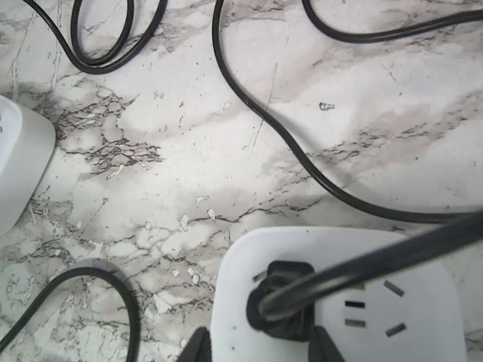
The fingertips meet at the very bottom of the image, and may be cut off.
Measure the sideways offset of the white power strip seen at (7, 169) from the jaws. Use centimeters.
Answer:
18.4cm left.
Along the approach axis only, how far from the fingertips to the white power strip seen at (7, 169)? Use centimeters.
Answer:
12.7cm.
